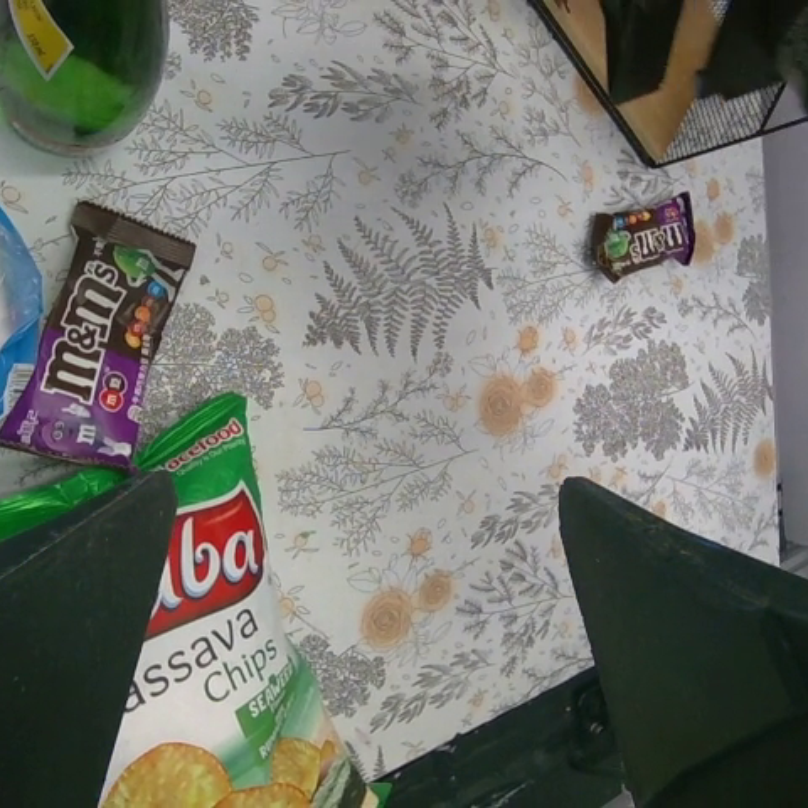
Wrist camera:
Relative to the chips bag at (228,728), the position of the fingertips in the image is higher.
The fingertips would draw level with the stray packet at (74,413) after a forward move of 0.113 meters.
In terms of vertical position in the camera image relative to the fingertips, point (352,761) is further down.
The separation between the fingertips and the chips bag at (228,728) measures 0.204 meters.
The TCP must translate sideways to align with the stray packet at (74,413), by 0.138 meters left.
